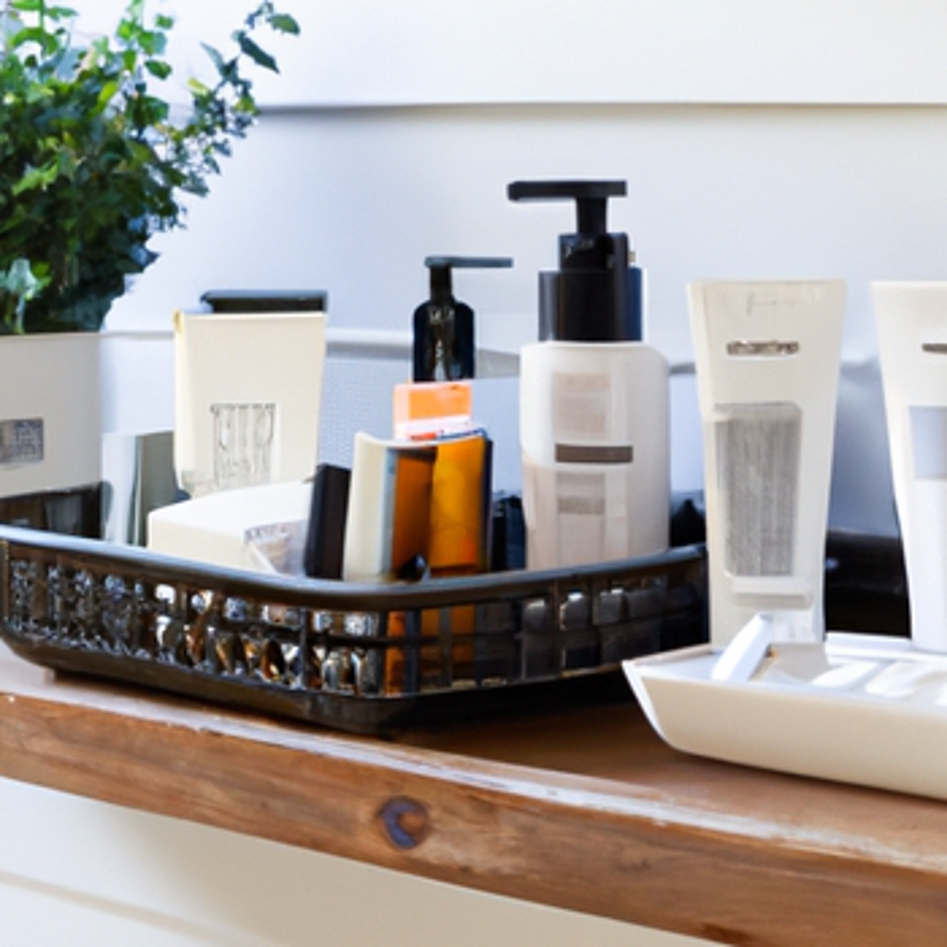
1. What's the actual width across the white lotion bottle at (593, 399) in m?
0.063 meters
2. I want the one farther from the camera, the dark rattan tray at (328, 629) or the dark lid.
the dark lid
3. What depth does the camera see the pump nozzle at (588, 266) at in m?
1.134 meters
4. how long is the dark lid actually, not in the image
Report lengths in m.
0.059 meters
5. I want to know how far the white lotion bottle at (593, 399) is from the camera. Report lengths in m.
1.126 meters
6. Kindly provide the distance between the white ceramic tray at (929, 721) and the dark rattan tray at (328, 629). Report lengths in m.
0.240 meters
